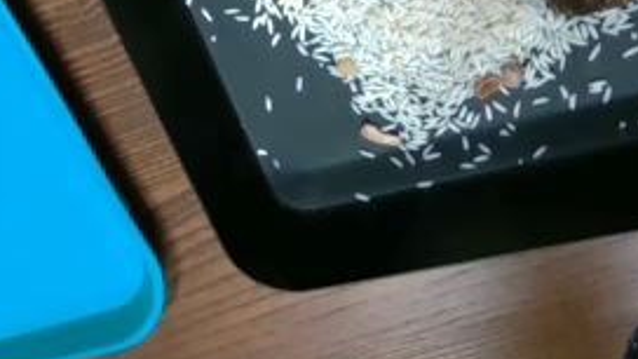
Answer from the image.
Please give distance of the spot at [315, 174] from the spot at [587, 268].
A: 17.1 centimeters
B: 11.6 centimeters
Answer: B: 11.6 centimeters
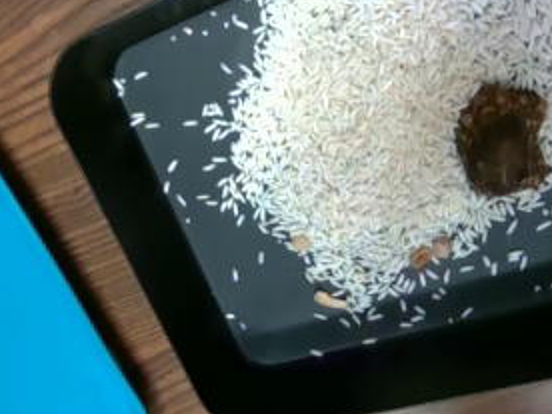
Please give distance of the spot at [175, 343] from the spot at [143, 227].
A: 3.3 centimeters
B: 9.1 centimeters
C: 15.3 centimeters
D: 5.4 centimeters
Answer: D: 5.4 centimeters
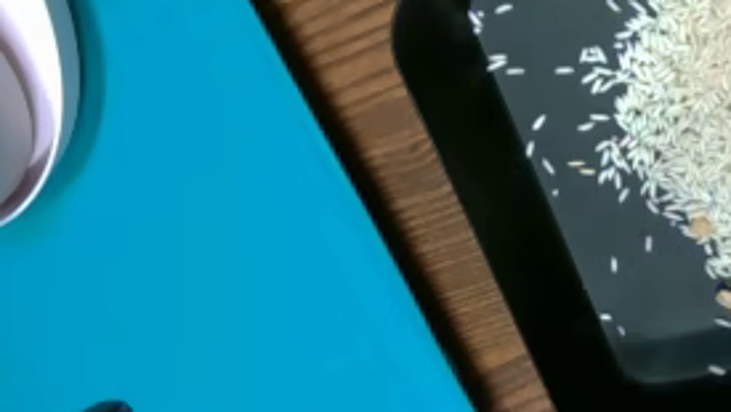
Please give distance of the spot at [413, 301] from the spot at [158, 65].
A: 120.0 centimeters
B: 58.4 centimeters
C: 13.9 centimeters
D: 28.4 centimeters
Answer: C: 13.9 centimeters
